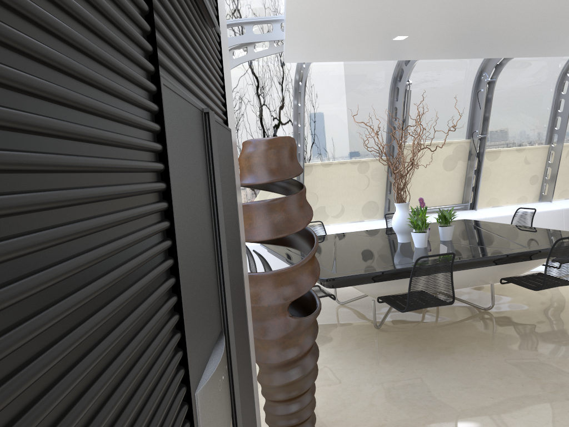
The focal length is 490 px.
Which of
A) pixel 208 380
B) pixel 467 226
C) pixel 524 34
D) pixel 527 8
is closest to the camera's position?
pixel 208 380

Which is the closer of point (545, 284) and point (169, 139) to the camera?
point (169, 139)

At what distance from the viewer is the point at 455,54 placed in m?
6.06

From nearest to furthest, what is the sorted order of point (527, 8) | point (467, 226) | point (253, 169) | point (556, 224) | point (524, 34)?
point (253, 169) → point (527, 8) → point (524, 34) → point (467, 226) → point (556, 224)

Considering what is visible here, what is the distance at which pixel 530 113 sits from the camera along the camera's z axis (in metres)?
8.35

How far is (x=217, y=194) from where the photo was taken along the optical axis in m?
1.28

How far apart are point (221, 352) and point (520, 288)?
5770 mm

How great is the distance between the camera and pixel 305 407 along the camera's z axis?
286 cm

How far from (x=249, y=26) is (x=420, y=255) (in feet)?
9.72

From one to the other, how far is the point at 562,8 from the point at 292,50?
254cm

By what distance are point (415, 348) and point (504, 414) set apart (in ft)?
4.08

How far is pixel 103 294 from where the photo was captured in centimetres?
51

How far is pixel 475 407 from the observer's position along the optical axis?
322 cm

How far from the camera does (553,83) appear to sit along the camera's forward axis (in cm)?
825

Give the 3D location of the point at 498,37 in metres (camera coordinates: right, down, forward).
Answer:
(2.34, -1.92, 5.38)

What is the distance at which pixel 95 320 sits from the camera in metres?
0.47

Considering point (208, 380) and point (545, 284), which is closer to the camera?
point (208, 380)

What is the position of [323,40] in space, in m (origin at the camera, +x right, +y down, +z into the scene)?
(0.39, -1.73, 4.93)

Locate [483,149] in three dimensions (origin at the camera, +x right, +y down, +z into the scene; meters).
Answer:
(3.24, -1.04, 8.00)

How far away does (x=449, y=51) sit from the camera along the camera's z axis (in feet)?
19.4

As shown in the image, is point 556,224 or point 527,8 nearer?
point 527,8

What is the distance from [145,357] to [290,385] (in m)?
2.32

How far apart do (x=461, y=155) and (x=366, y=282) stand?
16.2ft
